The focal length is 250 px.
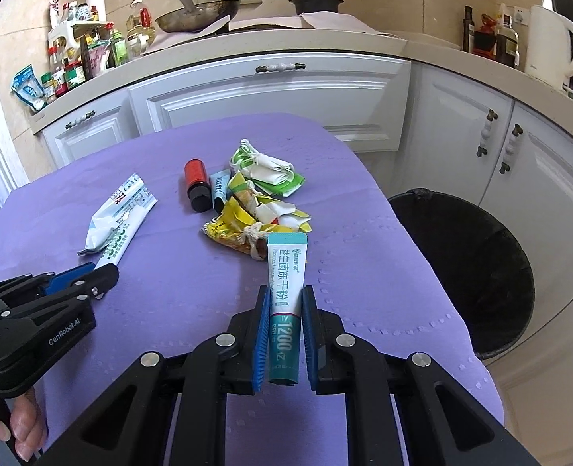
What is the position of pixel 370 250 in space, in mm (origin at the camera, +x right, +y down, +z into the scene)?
(59, 12, 167)

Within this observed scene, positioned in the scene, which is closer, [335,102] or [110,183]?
[110,183]

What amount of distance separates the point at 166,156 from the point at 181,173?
0.070 m

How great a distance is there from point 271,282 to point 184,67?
0.614 m

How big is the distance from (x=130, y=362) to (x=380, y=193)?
24.0 cm

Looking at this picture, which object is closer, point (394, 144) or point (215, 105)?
point (215, 105)

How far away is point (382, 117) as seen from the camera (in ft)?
2.105

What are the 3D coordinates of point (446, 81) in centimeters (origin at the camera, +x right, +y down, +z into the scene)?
(41.7, -39.6, 45.0)

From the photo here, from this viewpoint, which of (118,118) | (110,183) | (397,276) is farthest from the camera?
(118,118)

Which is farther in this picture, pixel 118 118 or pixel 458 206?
pixel 118 118

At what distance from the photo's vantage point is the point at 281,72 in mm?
513

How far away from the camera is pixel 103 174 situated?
0.303 m

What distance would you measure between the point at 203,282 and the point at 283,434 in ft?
0.357

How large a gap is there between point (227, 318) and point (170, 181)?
0.627ft

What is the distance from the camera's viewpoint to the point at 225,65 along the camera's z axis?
47.1 centimetres

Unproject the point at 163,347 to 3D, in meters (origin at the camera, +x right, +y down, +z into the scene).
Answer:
(-0.074, 0.069, 0.123)

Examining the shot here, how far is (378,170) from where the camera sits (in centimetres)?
81.9

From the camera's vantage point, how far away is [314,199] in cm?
21.3

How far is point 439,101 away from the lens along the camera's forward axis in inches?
19.86

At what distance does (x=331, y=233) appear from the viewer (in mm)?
182

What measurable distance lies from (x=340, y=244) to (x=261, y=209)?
2.50 inches

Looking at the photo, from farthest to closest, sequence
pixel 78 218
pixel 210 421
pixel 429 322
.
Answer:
pixel 78 218, pixel 429 322, pixel 210 421

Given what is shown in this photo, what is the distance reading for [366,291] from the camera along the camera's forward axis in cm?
14.4
